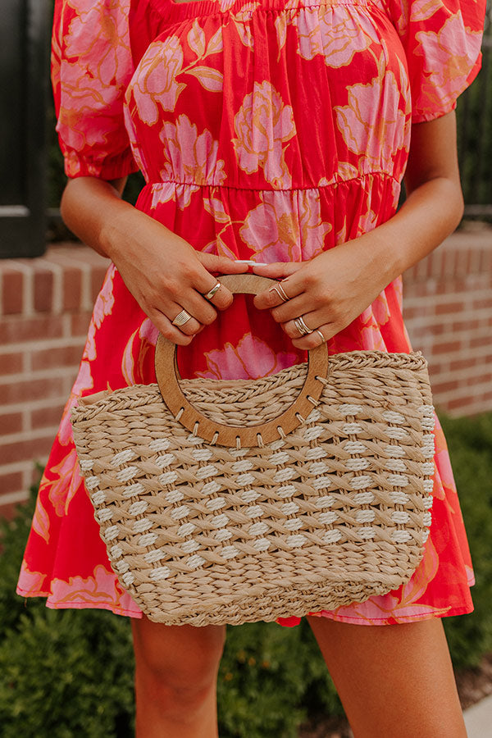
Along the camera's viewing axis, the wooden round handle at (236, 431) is 136 cm out.
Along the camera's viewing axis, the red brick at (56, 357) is 266 cm out.
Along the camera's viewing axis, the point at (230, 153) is 141 cm out.
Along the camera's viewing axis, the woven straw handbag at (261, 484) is 138 cm out.
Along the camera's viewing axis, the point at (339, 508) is 139 cm out.
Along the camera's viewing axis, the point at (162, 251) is 140 cm out.
